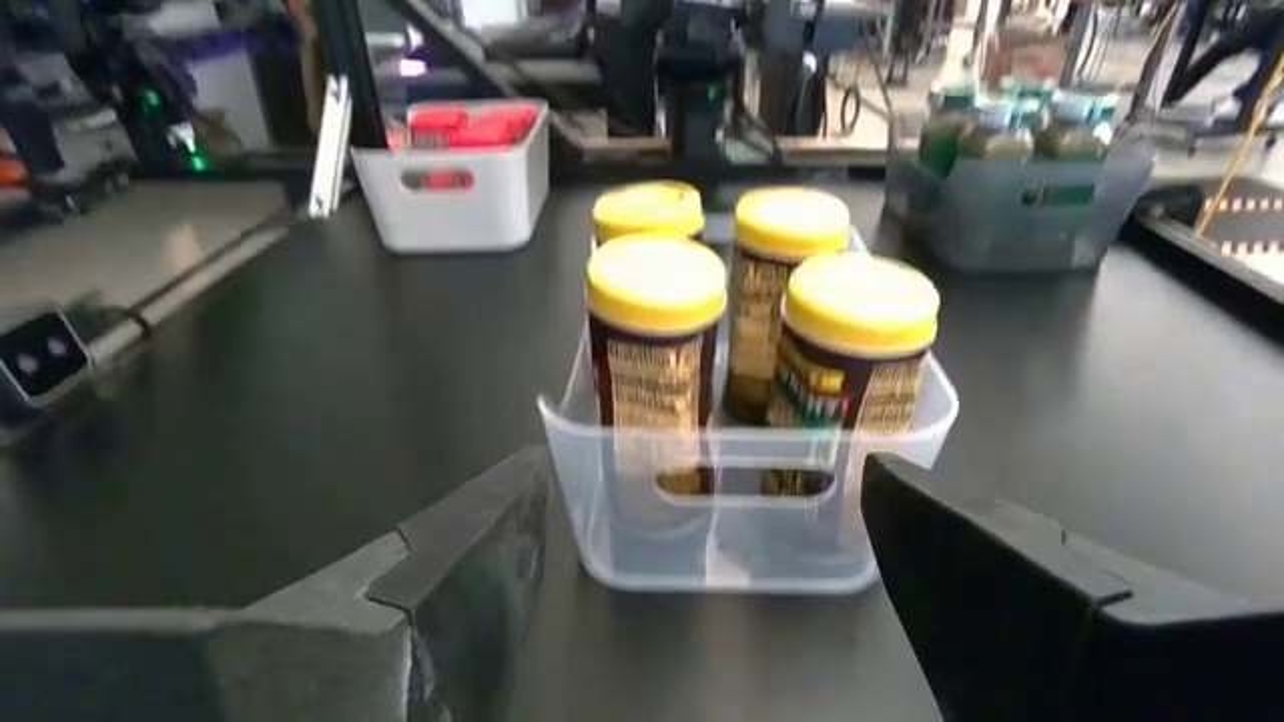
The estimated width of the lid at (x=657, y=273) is 4.9 cm.
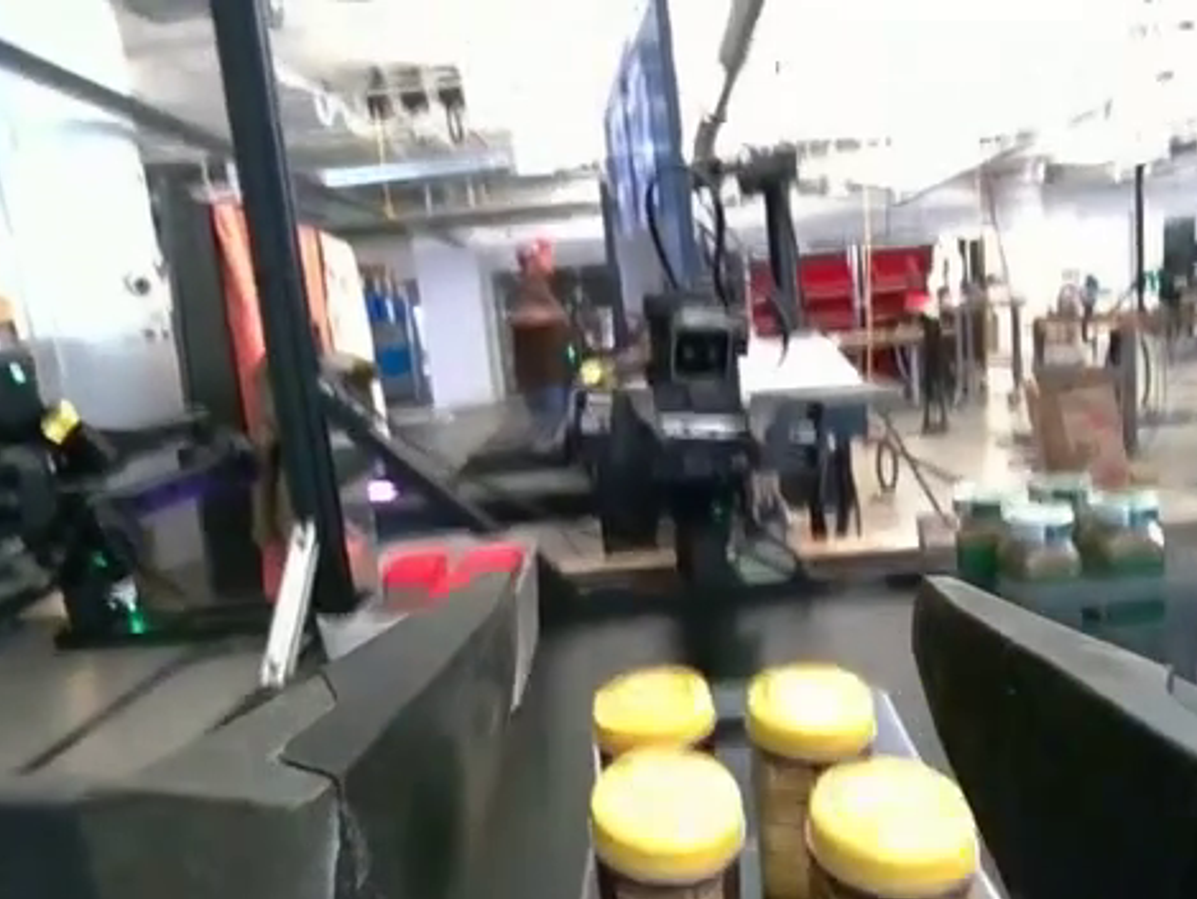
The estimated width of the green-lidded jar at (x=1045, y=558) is 4.3 cm.
